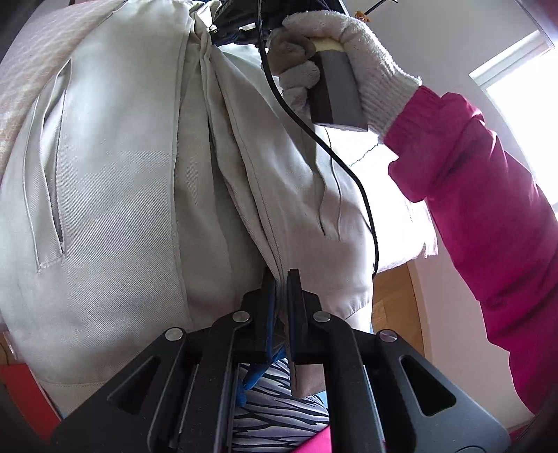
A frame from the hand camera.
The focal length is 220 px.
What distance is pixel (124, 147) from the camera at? I'd estimate 9.3 centimetres.
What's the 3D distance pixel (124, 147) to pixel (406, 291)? About 125.0 centimetres apart.
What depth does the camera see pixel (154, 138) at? Somewhere near 10.5 centimetres.
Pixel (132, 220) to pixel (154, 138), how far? About 5.2 centimetres, straight-line.
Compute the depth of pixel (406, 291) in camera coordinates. Somewhere near 98.3 centimetres.
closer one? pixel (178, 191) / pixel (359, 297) Pretty sure it's pixel (178, 191).
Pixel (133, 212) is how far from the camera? About 8.7 centimetres.
